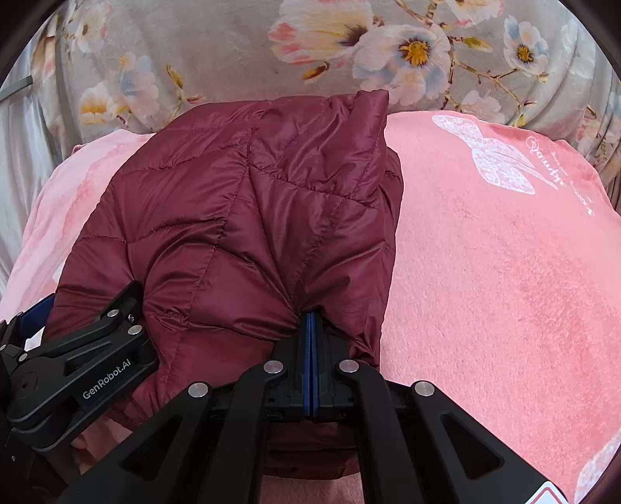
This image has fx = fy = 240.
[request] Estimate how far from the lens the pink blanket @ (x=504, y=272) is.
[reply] 0.148 m
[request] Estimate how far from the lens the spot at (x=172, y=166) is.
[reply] 0.142 m
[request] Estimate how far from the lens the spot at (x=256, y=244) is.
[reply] 0.115 m
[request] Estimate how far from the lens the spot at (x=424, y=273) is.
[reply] 0.159 m
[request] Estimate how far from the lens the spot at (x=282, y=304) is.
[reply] 0.112 m
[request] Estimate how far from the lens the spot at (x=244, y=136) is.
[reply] 0.141 m
